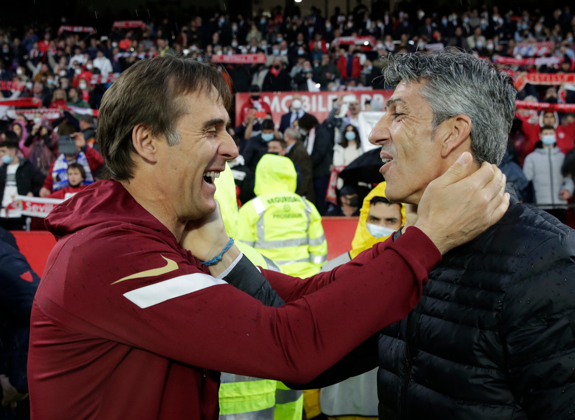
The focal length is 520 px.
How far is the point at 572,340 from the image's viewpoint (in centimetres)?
139

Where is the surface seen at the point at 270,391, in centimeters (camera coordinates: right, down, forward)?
(-10, 109, 313)

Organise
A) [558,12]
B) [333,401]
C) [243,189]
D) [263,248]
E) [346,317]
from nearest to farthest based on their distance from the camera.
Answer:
[346,317], [333,401], [263,248], [243,189], [558,12]

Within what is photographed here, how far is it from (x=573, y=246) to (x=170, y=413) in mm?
1251

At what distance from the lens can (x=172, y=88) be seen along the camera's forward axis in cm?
167

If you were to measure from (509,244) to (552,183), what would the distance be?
7.84m

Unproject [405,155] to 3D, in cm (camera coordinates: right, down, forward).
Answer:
(43, -20, 187)

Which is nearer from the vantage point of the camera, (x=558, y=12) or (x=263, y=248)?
(x=263, y=248)

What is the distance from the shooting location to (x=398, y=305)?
1397 millimetres

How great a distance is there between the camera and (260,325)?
1.36 m

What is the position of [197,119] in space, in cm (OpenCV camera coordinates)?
(-29, -29, 169)

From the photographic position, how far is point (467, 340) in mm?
1557

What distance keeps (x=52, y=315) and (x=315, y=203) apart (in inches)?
311

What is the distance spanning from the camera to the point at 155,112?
165 cm

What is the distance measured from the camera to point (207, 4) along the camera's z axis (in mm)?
24375

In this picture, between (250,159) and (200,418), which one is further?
(250,159)

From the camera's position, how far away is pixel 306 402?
4.24 m

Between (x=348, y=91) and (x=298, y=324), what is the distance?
9.81 metres

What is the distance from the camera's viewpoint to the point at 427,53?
1.93m

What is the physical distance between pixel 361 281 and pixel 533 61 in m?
14.0

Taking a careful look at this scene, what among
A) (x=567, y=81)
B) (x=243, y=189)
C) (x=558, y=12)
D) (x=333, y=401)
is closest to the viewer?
(x=333, y=401)

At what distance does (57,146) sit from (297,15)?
41.7ft

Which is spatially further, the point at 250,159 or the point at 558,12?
the point at 558,12
